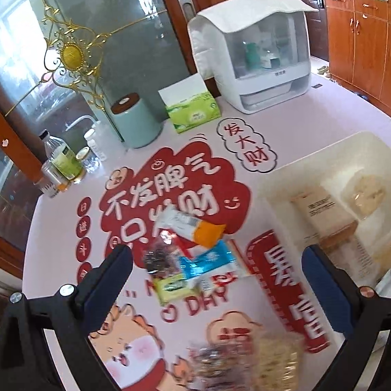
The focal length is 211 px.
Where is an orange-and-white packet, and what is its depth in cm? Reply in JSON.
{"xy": [195, 225], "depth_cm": 34.7}
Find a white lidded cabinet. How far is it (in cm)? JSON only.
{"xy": [257, 55], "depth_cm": 41.7}
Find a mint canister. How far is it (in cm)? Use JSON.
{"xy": [135, 120], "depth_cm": 50.1}
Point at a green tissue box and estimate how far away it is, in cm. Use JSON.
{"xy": [190, 109], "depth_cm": 51.5}
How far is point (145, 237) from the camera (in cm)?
38.0
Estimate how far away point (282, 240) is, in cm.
31.3
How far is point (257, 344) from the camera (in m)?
0.226
